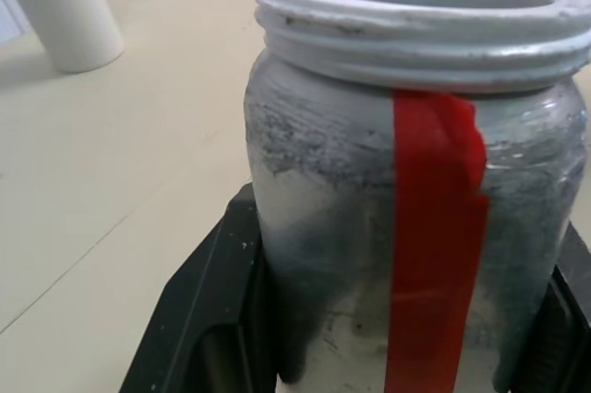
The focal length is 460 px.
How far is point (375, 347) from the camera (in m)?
0.061
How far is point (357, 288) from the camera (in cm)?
5.8
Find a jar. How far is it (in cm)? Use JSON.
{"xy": [377, 42], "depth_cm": 5.2}
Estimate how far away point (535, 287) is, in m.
0.061
